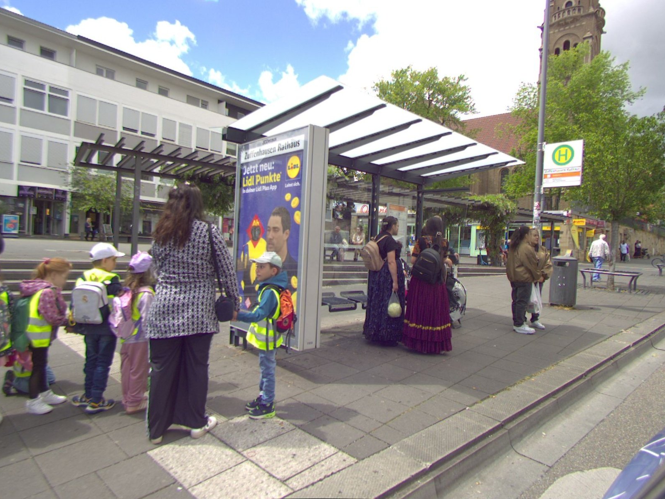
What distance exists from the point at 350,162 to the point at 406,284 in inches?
74.7

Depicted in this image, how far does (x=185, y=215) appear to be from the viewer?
8.49 ft

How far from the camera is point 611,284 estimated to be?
12.8 m

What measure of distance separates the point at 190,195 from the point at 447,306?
477cm

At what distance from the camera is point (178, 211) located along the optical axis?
2.60 meters

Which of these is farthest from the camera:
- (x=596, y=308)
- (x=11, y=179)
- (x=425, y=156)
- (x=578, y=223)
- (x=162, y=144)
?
(x=578, y=223)

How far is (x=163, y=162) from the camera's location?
11382 mm

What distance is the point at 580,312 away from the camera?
312 inches

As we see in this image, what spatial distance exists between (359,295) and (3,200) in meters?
28.1

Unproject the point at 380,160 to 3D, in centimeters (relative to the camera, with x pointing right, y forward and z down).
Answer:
(72, 629, -131)

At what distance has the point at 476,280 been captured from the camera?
12.6m

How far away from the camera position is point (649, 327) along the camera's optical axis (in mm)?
6995

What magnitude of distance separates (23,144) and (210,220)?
29.9 metres

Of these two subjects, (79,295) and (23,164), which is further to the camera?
(23,164)

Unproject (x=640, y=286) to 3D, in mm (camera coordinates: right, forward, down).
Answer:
(9526, 13015, 1110)

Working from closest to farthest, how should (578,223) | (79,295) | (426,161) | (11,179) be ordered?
(79,295)
(426,161)
(11,179)
(578,223)

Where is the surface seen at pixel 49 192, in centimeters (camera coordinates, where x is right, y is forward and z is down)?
(-1805, 2588, -351)

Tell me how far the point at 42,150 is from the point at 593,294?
3057cm

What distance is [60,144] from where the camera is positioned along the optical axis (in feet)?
88.1

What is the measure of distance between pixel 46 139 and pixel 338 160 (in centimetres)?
2823

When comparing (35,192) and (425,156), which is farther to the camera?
(35,192)

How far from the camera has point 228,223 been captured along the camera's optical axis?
105 inches
